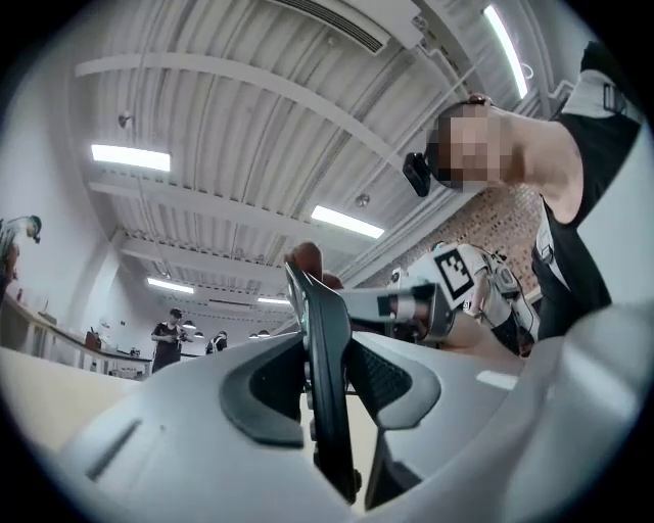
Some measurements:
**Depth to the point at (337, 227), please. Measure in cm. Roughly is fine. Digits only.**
302

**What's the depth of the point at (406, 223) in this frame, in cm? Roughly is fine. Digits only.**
264

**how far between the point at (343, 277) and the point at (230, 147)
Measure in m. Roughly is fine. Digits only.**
3.54

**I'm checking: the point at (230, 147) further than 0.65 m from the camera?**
Yes.

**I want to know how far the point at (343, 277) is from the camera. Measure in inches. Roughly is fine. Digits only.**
157

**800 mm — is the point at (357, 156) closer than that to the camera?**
No.

